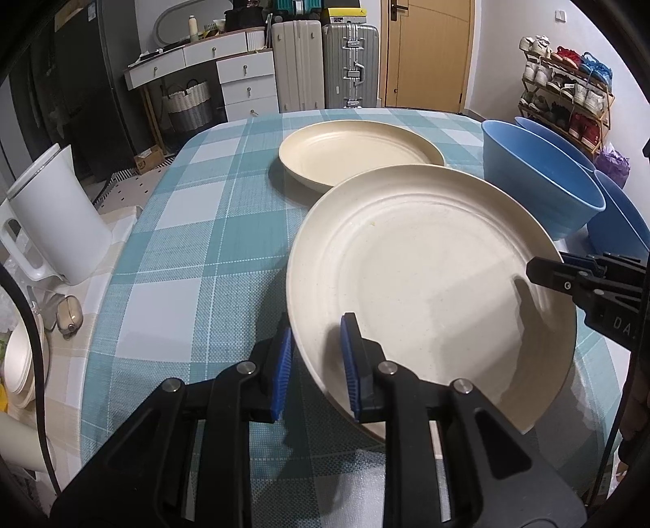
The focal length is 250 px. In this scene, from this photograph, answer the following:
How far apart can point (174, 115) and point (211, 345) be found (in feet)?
6.795

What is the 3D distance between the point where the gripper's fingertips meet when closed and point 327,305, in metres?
0.020

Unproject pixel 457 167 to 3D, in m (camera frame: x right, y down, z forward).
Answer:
(0.233, -0.144, 0.353)

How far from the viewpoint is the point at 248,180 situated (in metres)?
0.332

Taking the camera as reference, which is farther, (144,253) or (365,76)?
(365,76)

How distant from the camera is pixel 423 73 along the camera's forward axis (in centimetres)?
195.9

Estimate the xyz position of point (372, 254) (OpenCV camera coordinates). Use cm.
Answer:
(4.0, 0.0, 18.2)

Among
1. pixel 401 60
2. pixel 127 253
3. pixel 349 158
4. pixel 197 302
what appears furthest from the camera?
pixel 401 60

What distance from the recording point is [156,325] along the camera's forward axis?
0.184 metres

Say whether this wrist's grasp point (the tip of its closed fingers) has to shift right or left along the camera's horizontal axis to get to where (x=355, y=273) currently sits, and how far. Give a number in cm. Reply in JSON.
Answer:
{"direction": "right", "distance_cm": 2.6}

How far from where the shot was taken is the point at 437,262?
182 millimetres

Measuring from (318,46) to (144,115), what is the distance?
157.3cm

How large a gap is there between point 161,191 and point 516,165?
478mm

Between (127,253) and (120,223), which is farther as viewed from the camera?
(120,223)

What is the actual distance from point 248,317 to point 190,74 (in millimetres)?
2469

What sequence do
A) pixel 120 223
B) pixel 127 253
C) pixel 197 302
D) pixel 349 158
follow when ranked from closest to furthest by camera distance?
pixel 197 302, pixel 127 253, pixel 349 158, pixel 120 223

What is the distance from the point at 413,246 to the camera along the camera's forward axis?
18.9 centimetres

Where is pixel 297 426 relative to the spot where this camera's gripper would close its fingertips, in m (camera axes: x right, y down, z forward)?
(-0.013, 0.078, 0.004)

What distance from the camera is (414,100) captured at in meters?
2.212

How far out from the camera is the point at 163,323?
0.186 metres

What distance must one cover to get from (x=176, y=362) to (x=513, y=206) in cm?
32.6

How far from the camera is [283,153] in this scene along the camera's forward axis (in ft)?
1.044

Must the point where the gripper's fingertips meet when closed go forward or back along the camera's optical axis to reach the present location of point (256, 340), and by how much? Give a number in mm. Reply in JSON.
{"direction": "forward", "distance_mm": 47}

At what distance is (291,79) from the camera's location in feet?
4.877

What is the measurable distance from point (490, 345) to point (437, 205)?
13.4 cm

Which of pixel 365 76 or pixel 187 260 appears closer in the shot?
pixel 187 260

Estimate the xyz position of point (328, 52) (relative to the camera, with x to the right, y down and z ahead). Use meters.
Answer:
(0.075, -1.443, 1.352)
